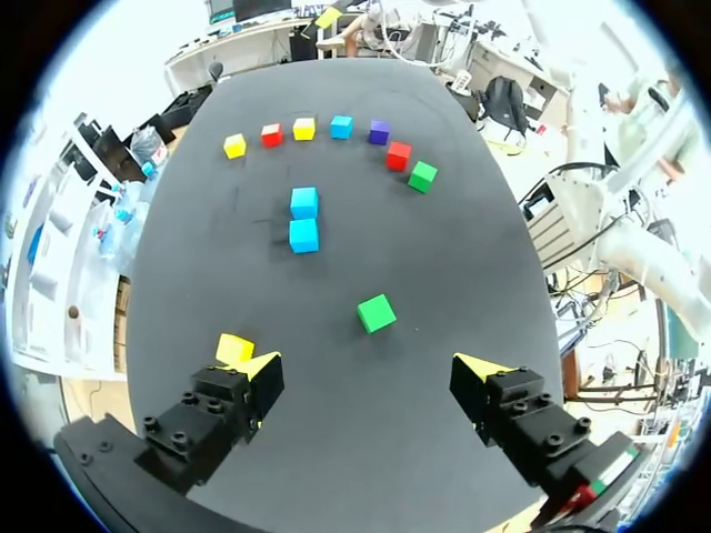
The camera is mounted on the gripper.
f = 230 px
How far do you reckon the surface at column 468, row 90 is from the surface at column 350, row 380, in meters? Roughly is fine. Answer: About 2.21 m.
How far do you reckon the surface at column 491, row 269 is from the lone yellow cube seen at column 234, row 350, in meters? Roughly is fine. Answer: About 0.33 m.
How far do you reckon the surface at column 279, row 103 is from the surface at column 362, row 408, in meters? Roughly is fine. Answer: About 0.58 m.
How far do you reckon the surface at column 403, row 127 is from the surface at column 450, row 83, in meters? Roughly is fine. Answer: About 1.78 m.
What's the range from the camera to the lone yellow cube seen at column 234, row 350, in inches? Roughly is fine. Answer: About 8 in.
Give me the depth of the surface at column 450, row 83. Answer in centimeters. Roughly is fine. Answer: About 140 cm.
